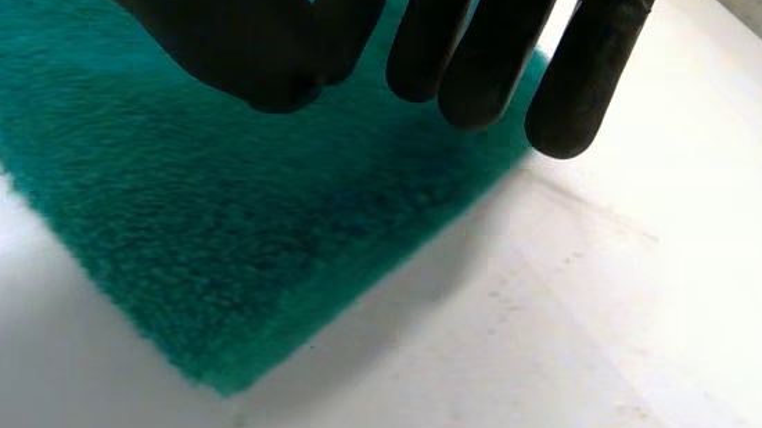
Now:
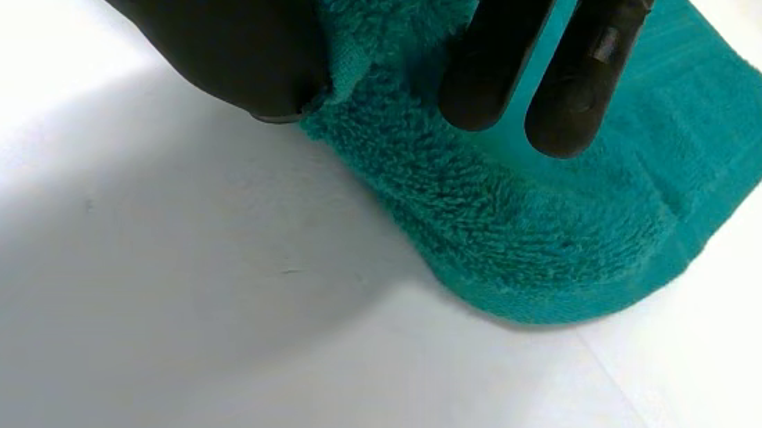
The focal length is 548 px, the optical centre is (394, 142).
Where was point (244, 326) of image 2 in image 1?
out of view
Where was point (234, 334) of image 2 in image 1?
out of view
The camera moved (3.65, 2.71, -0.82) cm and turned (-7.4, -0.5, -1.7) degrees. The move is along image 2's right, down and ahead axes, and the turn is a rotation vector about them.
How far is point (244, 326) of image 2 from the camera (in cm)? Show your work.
Match in image 1: out of view, so can't triangulate
Depth ~ 12.3 cm
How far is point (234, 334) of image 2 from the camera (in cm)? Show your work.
Match in image 1: out of view, so can't triangulate
Depth ~ 12.1 cm
